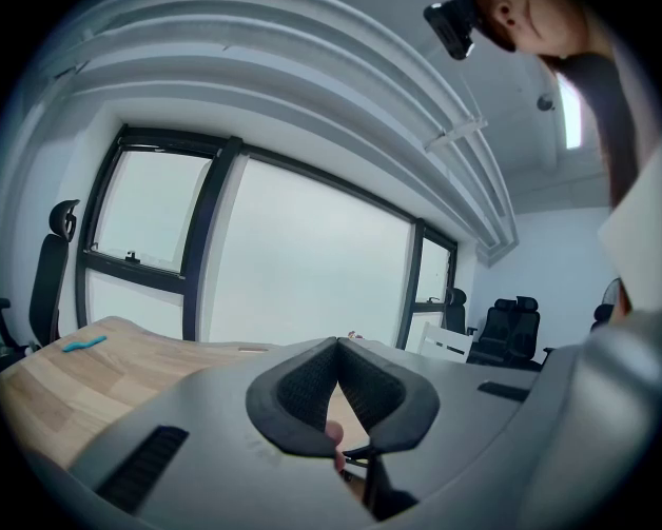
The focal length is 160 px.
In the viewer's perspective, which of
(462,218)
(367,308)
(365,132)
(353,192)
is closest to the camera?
(365,132)

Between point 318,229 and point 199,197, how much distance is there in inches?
29.33

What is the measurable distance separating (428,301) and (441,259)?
548mm

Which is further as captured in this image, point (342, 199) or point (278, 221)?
point (342, 199)

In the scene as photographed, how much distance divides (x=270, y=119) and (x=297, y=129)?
144 mm

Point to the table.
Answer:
(66, 387)

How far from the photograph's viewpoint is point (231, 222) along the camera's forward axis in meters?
0.84

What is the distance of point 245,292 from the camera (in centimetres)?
88.6

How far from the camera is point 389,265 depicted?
134.7 centimetres

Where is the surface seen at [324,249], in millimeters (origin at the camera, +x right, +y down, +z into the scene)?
(-47, -109, 1085)

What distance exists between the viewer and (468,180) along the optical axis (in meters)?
0.91

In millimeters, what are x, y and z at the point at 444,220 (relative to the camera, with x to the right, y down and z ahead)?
(1079, -420, 1296)

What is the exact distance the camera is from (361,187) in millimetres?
1125

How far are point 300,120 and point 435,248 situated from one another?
1757mm

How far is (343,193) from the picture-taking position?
113.3 centimetres

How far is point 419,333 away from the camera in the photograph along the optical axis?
151.1 cm

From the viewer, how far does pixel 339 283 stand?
1147 millimetres

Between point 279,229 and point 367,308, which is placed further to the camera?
point 367,308
